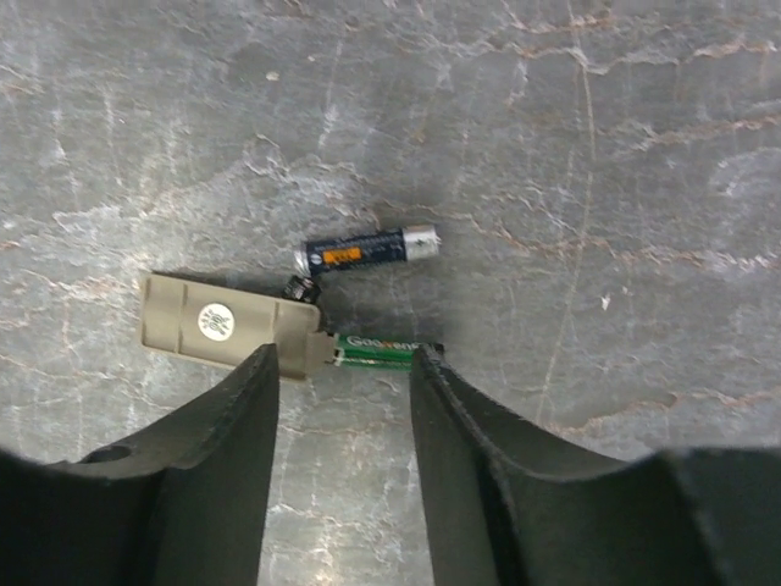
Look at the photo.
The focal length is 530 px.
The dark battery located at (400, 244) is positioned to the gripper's right.
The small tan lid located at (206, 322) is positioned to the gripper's left.
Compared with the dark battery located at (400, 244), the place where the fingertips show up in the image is lower.
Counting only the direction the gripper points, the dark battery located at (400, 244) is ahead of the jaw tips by 2.5 centimetres.
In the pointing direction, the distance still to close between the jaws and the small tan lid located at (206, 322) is 1.5 centimetres.
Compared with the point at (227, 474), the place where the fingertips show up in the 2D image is higher.
